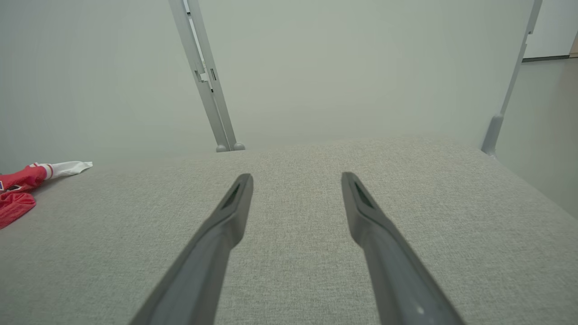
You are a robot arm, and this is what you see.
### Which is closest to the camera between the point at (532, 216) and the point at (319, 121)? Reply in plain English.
It looks like the point at (532, 216) is nearer.

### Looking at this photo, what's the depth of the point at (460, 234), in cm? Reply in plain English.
23.2 cm, roughly.

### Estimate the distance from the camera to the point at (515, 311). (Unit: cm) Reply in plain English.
Estimated at 16.7 cm.

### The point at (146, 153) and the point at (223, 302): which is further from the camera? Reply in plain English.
Probably the point at (146, 153).

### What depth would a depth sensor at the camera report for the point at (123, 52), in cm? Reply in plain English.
The point at (123, 52) sits about 66.0 cm away.

